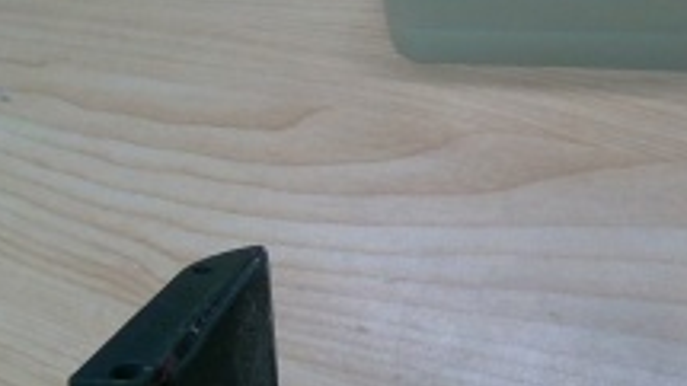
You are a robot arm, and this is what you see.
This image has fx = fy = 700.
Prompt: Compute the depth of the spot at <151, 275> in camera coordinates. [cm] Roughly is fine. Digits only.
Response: 21

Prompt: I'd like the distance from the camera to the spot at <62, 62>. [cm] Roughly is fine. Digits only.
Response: 30

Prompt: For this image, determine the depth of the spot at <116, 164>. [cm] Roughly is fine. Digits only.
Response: 25

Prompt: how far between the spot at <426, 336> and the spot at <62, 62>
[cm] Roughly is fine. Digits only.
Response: 21

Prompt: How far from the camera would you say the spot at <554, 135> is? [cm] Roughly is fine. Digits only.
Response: 19

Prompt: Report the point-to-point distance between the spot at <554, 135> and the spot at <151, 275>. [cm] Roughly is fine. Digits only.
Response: 12

